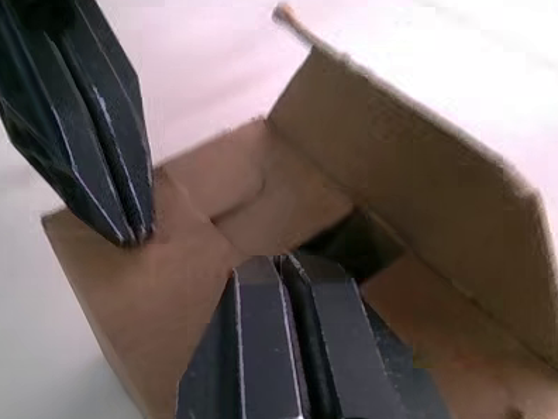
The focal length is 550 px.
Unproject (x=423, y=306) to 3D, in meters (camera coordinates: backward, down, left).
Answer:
(-0.109, 0.019, -0.028)

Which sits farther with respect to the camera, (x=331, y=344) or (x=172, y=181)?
(x=172, y=181)

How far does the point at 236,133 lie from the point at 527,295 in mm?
82

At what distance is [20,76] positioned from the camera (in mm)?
117

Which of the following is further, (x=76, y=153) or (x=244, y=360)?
(x=76, y=153)

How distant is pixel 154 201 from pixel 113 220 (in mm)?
12

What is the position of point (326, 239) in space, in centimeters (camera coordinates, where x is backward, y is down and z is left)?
(-12.7, 0.7, -1.1)

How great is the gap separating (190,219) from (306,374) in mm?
67

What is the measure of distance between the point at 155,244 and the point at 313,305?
0.188ft

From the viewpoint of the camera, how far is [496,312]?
0.10 m

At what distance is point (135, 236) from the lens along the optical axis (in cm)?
12.0

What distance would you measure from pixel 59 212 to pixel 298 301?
2.89 inches

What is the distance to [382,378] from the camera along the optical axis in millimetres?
64

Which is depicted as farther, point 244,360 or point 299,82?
point 299,82

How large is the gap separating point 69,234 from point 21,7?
53 mm

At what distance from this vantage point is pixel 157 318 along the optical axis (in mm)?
110

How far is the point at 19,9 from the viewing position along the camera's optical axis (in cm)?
12.4

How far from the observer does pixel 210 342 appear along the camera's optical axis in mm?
70

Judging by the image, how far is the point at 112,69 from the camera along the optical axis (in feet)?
0.42

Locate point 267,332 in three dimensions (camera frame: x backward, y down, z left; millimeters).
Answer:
(-69, 15, 2)

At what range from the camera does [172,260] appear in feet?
0.39
